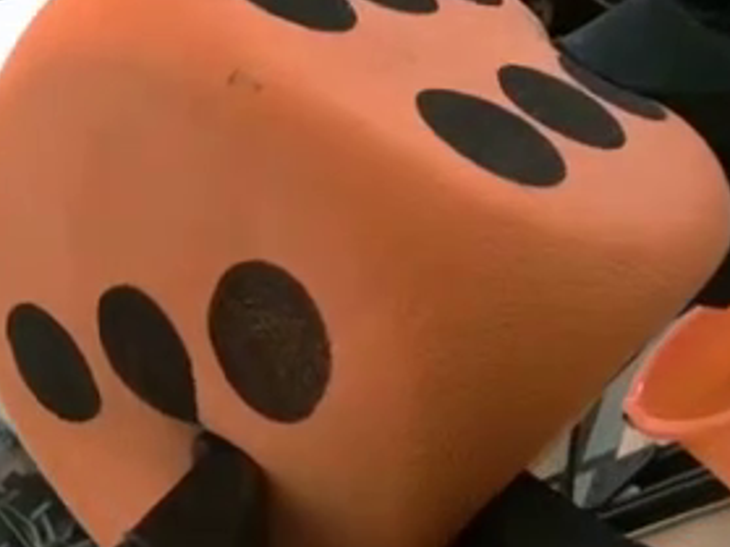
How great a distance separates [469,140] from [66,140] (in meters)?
0.043

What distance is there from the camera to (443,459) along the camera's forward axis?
8.3 centimetres

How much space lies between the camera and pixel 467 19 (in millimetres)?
110

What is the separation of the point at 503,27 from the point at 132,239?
55 mm

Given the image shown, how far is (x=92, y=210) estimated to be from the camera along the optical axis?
0.303ft

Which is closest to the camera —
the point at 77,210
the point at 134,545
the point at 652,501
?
the point at 134,545

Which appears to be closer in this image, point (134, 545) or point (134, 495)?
point (134, 545)

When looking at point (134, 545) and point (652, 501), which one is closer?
point (134, 545)

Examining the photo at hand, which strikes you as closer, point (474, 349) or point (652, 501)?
point (474, 349)

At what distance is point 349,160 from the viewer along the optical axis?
3.09 inches

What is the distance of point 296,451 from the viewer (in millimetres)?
88

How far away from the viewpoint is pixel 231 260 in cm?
8.5

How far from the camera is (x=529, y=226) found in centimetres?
7.9

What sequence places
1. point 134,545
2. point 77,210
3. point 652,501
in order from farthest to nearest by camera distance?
point 652,501 > point 77,210 > point 134,545

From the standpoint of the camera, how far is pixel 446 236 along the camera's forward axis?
0.255ft

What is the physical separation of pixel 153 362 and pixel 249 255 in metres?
0.021

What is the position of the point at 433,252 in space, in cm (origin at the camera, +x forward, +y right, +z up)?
(7.8, 0.6, 0.2)

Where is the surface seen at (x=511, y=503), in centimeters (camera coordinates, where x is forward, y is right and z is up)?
(8.5, 1.4, -2.3)

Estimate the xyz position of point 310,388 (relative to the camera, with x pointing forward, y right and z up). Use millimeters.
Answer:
(85, -6, -12)

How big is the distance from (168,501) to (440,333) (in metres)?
0.032

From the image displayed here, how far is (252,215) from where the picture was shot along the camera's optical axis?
3.25 inches

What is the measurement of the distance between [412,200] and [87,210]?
0.038 metres

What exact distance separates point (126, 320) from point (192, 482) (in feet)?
0.068
